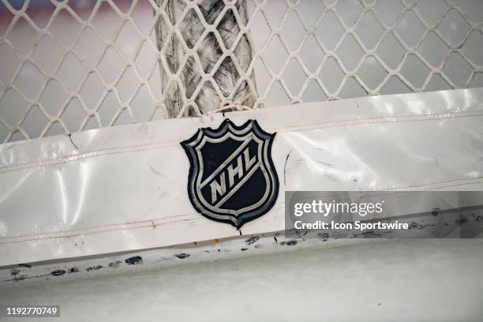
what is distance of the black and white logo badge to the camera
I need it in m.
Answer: 0.894
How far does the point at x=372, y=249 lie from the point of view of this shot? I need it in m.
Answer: 0.945
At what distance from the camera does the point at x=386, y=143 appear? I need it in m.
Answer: 0.936
